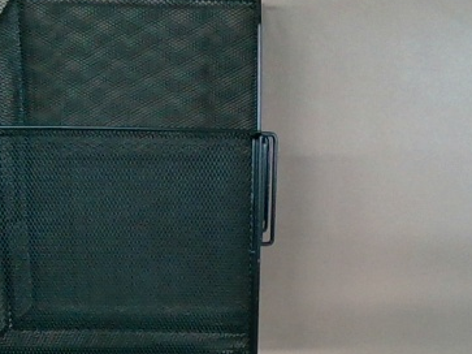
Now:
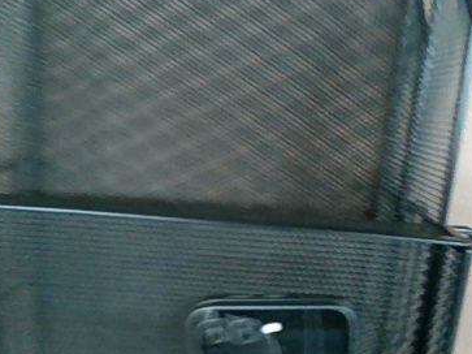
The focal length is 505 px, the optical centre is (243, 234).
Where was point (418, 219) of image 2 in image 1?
[259, 143]
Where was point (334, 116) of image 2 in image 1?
[219, 94]
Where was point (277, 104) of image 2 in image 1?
[182, 89]
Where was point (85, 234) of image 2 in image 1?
[61, 182]
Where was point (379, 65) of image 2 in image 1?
[244, 60]
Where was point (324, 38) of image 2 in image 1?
[208, 45]
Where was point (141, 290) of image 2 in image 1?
[100, 219]
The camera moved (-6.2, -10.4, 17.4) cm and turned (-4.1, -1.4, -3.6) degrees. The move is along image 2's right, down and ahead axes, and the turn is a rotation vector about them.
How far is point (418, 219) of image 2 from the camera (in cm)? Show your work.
Match in image 1: (259, 143)
Lens distortion: small
Without the rotation = (259, 143) rotated by (4.1, 1.4, 3.6) degrees = (279, 107)
Parallax in x = 279 - 418 = -139 px
Pixels from centre = 279 - 243 = 36 px
Depth = (focal length × move right - pixels from centre × move ahead) / parallax = (505 × (-6.2) - 36 × 17.4) / (-139) = (-3131 - 626.4) / (-139) = -3757.4 / (-139) = 27.0 cm
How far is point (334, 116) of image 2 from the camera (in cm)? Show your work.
Match in image 1: (219, 94)
Lens distortion: small
Without the rotation = (219, 94) rotated by (4.1, 1.4, 3.6) degrees = (241, 53)
Parallax in x = 241 - 334 = -93 px
Pixels from centre = 241 - 243 = -2 px
Depth = (focal length × move right - pixels from centre × move ahead) / parallax = (505 × (-6.2) - (-2) × 17.4) / (-93) = (-3131 - (-34.8)) / (-93) = -3096.2 / (-93) = 33.3 cm
